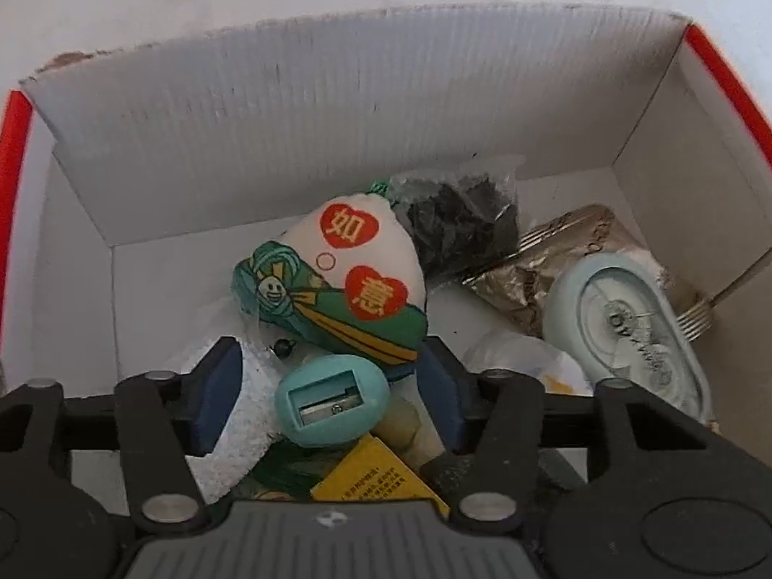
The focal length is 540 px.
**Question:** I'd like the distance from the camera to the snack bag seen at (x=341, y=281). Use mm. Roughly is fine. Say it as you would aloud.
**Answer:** one hundred ninety-eight millimetres

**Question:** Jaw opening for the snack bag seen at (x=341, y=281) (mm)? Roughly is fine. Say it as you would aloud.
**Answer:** fifty-seven millimetres

